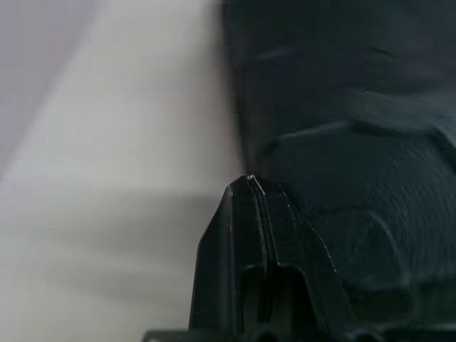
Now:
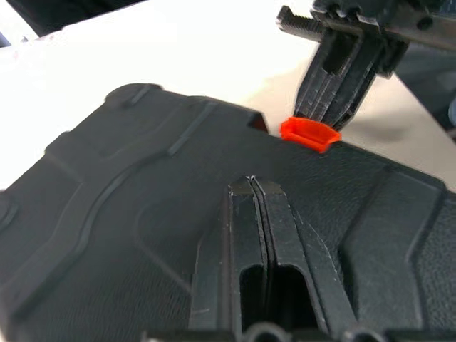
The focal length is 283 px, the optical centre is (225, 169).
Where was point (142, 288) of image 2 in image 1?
[371, 36]
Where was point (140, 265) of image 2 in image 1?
[368, 24]
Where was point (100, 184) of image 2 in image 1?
out of view
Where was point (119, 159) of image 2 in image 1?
out of view
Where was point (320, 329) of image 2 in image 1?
on the gripper
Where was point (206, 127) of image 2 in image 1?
out of view
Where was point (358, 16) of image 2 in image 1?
out of view
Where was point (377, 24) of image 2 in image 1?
out of view
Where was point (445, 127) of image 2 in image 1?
out of view
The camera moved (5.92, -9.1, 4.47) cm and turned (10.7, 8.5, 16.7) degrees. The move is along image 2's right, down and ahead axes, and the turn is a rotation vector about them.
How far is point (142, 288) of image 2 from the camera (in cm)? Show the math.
Match in image 1: (371, 36)
Lens distortion: small
With the camera's turn undone = (371, 36) rotated by (-10.7, -8.5, -16.7) degrees = (282, 75)
Disparity in y = 75 − 288 = -213 px
Pixels from centre = 75 − 169 = -94 px
Depth = (focal length × move down − pixels from centre × move ahead) ÷ disparity = (283 × (-9.1) − (-94) × 4.47) ÷ (-213) = (-2575.3 − (-420.18)) ÷ (-213) = -2155.12 ÷ (-213) = 10.1 cm
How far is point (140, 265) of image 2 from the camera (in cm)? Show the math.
Match in image 1: (368, 24)
Lens distortion: small
With the camera's turn undone = (368, 24) rotated by (-10.7, -8.5, -16.7) degrees = (277, 66)
Disparity in y = 66 − 265 = -199 px
Pixels from centre = 66 − 169 = -103 px
Depth = (focal length × move down − pixels from centre × move ahead) ÷ disparity = (283 × (-9.1) − (-103) × 4.47) ÷ (-199) = (-2575.3 − (-460.41)) ÷ (-199) = -2114.89 ÷ (-199) = 10.6 cm
